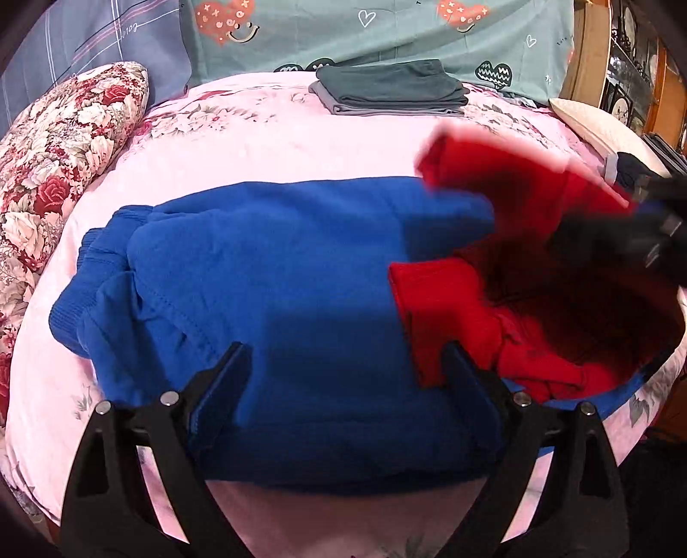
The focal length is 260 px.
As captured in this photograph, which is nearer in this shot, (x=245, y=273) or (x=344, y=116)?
(x=245, y=273)

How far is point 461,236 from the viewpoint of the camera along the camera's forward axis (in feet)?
0.532

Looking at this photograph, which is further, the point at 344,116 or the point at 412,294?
the point at 344,116

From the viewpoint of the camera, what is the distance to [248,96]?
41.5cm

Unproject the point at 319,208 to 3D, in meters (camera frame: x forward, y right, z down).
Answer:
(0.163, -0.015, -0.041)

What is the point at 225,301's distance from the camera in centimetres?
11.7

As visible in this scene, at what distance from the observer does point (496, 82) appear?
53.5 centimetres

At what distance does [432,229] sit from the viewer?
0.164 m

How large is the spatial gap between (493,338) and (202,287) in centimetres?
14.4

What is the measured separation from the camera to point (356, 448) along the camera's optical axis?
85 millimetres

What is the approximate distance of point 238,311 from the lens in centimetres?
11.7

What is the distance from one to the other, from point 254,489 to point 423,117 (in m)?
0.469

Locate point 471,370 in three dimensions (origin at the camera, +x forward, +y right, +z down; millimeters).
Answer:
(83, 46, 35)

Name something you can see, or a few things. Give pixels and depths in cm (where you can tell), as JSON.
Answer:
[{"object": "pink bed", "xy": [266, 142], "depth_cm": 28.9}, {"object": "blue garment", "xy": [279, 295], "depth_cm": 12.7}, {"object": "teal heart-print pillow", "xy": [386, 30]}, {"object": "floral pillow", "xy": [56, 158]}]

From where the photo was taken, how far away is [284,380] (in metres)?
0.105

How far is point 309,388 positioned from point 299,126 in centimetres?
32.9

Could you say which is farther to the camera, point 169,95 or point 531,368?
point 169,95

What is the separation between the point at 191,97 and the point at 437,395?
66.5 centimetres
